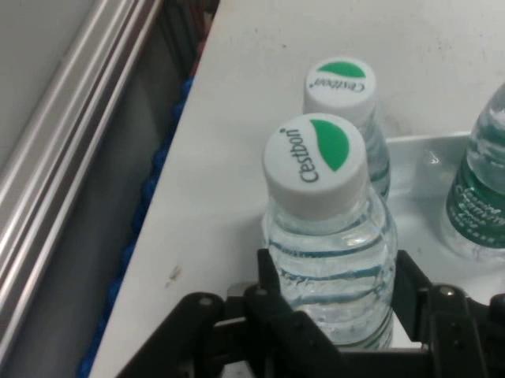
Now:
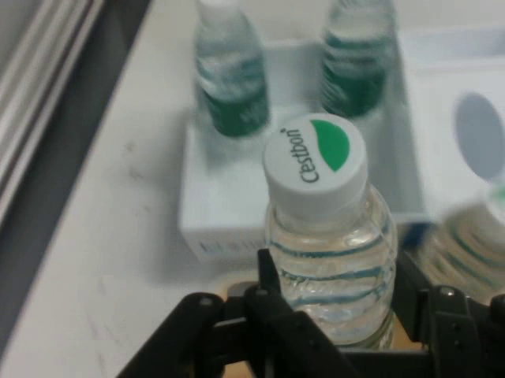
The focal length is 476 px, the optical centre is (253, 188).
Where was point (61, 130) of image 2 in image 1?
[82, 235]
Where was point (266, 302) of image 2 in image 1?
on the gripper
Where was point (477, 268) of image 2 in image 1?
out of view
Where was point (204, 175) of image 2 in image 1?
hidden
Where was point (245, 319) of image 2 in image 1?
on the gripper
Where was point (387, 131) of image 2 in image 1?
out of view
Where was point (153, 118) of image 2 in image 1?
[208, 240]
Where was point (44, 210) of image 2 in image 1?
[58, 340]
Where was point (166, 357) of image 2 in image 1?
on the gripper
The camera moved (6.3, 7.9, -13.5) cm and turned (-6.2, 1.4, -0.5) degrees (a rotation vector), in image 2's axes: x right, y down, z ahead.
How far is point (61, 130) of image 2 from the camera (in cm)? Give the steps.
In image 1: (82, 235)
Lens distortion: small
Corrected for the turn = (82, 235) rotated by (6.2, -1.4, 0.5) degrees = (69, 182)
Disparity in y = 182 - 130 = 52 px
Pixels from centre = 182 - 188 = -6 px
Depth = (focal length * move down - pixels from centre * move ahead) / disparity = (476 * 7.9 - (-6) * (-13.5)) / 52 = (3760.4 - 81) / 52 = 3679.4 / 52 = 70.8 cm
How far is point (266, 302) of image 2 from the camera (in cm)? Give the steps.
In image 1: it moves with the camera, so can't triangulate
Depth ~ 12.8 cm
